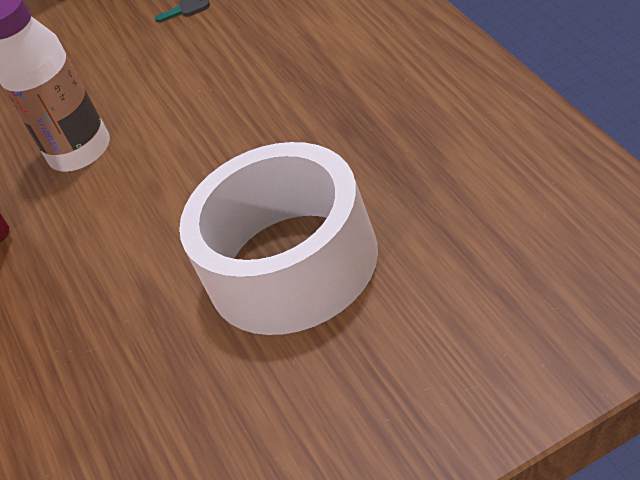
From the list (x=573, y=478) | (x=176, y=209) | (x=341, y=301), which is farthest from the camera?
(x=573, y=478)

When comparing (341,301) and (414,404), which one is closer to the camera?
(414,404)

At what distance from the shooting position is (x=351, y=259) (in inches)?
25.31

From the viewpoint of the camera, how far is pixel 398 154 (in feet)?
2.382

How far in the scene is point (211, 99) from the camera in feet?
2.671

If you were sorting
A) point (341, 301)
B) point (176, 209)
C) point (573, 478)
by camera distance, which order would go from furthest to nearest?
point (573, 478) → point (176, 209) → point (341, 301)

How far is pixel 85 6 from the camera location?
0.939 m

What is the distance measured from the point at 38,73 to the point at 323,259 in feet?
0.786

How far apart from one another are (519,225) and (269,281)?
14.0cm

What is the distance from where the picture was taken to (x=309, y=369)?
0.633m

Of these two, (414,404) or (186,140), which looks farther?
(186,140)

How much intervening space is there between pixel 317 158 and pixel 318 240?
62mm

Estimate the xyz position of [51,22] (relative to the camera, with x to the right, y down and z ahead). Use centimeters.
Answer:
(-20.4, -16.5, 93.7)

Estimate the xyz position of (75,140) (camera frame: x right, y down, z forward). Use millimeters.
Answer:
(-156, -64, 788)

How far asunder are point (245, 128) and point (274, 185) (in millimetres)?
98

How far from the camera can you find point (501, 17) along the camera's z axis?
7.286 feet

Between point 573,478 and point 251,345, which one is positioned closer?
point 251,345

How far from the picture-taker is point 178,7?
896mm

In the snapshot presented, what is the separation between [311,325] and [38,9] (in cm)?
43.4

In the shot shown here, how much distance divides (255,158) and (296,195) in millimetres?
34

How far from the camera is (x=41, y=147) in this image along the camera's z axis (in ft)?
2.610

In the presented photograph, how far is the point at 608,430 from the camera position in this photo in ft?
1.878

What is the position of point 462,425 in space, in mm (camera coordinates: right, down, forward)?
(68, 88, 584)
